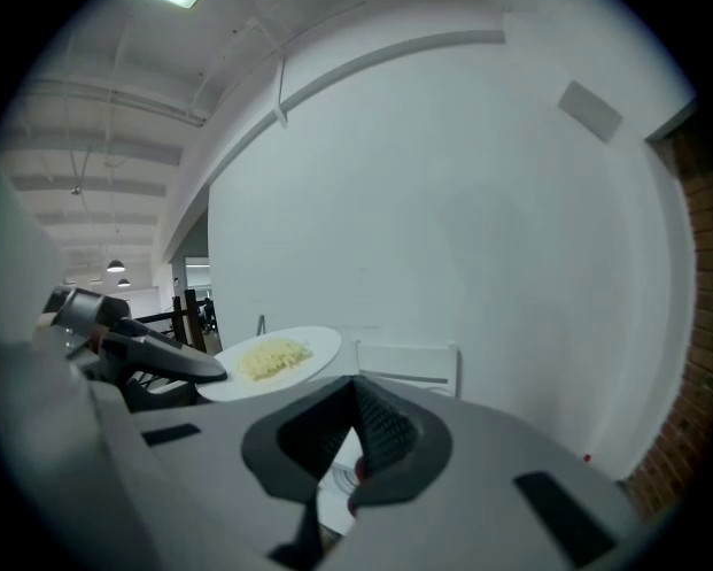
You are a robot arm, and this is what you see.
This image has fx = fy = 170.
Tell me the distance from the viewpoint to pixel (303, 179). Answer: About 66.5 centimeters.
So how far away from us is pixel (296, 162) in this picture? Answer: About 67.8 centimeters from the camera.
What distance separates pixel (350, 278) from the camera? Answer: Depth: 60.7 centimeters.
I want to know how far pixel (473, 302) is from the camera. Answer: It's roughly 43.8 centimeters from the lens.
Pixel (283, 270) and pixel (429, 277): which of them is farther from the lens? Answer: Pixel (283, 270) is the farther one.
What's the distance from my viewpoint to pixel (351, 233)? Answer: 58.9 centimeters.
